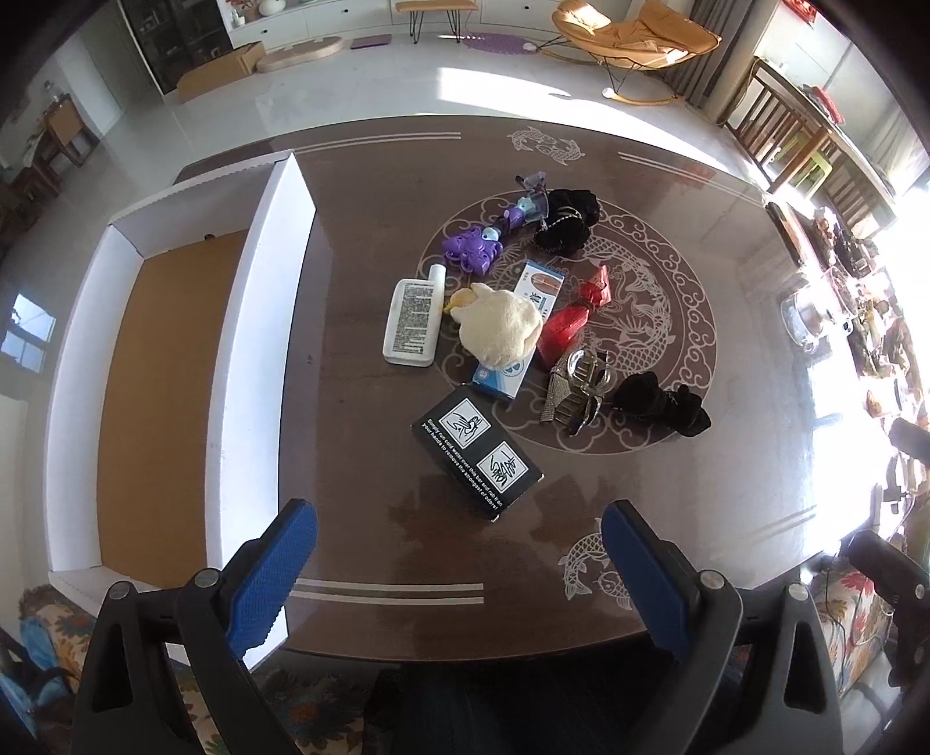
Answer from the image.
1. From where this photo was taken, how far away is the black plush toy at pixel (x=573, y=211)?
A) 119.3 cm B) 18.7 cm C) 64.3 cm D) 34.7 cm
D)
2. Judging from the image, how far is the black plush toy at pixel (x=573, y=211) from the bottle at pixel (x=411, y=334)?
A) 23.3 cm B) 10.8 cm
A)
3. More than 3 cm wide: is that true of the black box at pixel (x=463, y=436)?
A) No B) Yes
B)
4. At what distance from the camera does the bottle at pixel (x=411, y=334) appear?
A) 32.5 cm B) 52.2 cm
A)
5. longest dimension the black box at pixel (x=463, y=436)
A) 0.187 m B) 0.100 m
B)
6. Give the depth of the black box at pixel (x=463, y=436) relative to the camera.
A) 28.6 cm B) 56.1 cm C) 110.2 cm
A)
